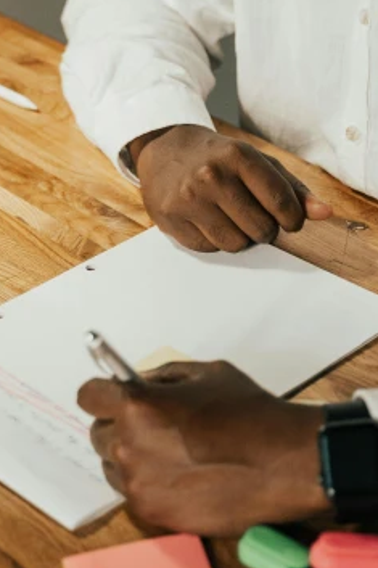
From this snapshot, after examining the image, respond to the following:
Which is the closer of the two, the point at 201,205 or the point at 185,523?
the point at 185,523

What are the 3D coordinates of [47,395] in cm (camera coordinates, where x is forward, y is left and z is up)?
(99, 11, -8)

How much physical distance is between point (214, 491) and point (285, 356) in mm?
201

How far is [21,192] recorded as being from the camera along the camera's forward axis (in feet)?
4.24

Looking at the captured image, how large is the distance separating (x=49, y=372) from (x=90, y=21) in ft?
1.99

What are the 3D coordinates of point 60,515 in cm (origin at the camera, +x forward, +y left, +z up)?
(87, 9, -15)

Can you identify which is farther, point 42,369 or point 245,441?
point 42,369

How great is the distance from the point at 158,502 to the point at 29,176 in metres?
0.56

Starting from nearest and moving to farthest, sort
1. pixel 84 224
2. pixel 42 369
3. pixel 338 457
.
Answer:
1. pixel 338 457
2. pixel 42 369
3. pixel 84 224

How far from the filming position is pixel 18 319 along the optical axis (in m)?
1.08

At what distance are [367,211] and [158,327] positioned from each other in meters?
0.28

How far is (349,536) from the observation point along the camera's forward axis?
0.81 m

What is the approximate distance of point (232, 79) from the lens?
2.83 metres

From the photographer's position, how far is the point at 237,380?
2.93 feet

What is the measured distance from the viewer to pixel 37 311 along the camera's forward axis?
1090 mm

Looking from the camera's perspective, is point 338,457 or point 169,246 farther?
point 169,246

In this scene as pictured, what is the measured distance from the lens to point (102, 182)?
51.5 inches

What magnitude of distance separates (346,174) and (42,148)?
12.9 inches

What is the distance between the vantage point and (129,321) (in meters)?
1.06

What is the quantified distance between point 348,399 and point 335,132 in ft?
1.73

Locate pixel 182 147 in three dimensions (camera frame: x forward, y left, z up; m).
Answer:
(1.25, 0.01, 0.13)

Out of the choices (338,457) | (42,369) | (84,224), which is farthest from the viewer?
(84,224)

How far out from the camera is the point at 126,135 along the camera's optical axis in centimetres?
129
